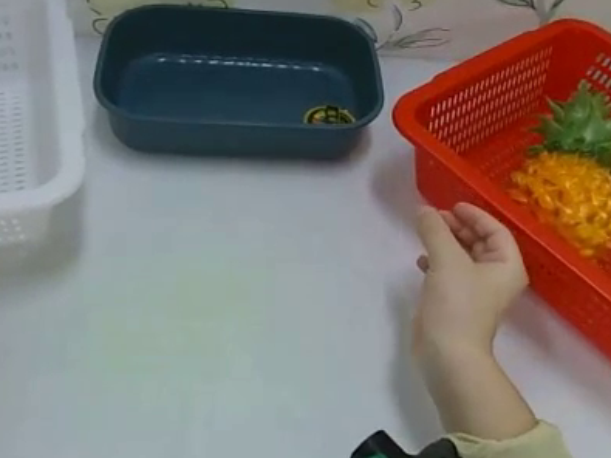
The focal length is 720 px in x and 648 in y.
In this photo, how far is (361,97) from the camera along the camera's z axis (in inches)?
26.96

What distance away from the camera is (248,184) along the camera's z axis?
628 mm

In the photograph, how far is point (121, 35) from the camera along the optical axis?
671 millimetres

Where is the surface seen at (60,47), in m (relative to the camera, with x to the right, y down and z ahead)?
(-0.188, -0.155, 0.546)

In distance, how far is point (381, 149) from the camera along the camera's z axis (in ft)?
2.17

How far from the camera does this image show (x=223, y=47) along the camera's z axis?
700 mm

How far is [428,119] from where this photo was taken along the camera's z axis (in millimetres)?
567

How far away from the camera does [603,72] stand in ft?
2.15

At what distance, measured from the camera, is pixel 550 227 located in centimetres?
53.1

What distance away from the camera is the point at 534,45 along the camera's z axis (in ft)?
2.05

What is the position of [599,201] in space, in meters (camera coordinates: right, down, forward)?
(0.217, -0.023, 0.531)

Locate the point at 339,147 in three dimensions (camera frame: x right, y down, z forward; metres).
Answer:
(0.031, -0.083, 0.659)
